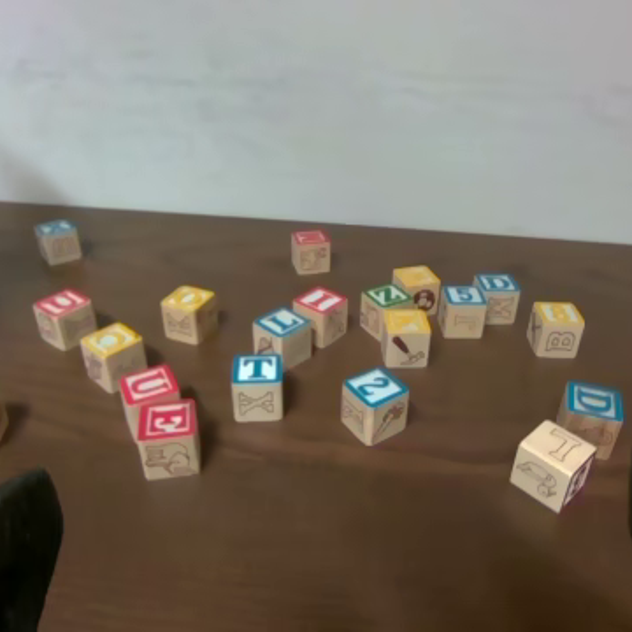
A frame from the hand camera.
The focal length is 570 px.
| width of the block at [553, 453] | 0.037 m. |
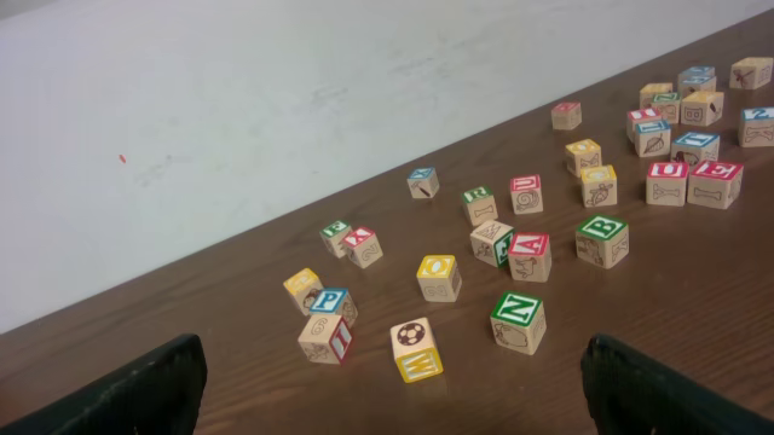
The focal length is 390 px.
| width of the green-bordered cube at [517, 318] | 0.040 m. |
